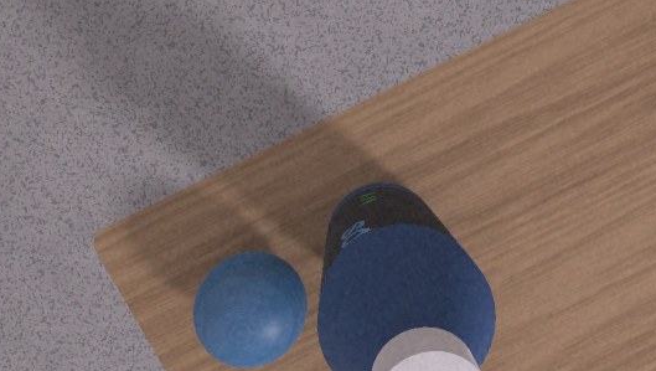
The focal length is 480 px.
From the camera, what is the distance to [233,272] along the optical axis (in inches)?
9.41

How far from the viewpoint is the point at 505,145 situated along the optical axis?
267 millimetres

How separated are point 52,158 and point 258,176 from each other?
11.0 cm

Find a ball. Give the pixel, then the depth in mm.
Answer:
[249,309], 229 mm

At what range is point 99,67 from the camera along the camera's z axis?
0.876 ft

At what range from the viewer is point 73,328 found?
29.2cm

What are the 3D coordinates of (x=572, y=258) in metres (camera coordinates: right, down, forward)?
(0.145, 0.043, 0.277)

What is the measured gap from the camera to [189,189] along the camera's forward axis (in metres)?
0.276

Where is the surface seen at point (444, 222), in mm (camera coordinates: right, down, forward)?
(68, 21, 275)

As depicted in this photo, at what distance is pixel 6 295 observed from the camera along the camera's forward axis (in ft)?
0.952

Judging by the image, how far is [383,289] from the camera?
0.497 ft

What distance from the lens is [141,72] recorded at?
267 millimetres

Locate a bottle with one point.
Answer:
(401, 299)
